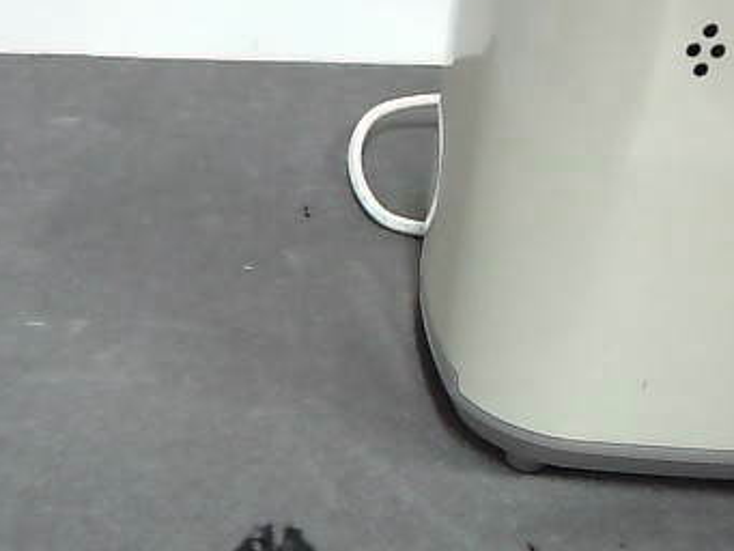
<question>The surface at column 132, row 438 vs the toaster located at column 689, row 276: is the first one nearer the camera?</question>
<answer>no</answer>
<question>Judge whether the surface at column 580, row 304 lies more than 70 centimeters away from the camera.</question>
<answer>no</answer>
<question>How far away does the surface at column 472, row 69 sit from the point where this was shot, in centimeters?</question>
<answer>about 30.4 centimeters</answer>
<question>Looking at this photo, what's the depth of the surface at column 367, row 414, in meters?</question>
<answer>about 0.349 meters</answer>
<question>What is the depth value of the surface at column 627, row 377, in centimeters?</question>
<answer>about 29.9 centimeters</answer>
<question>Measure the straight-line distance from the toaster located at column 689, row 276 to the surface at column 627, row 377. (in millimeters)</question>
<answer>about 36 millimeters</answer>
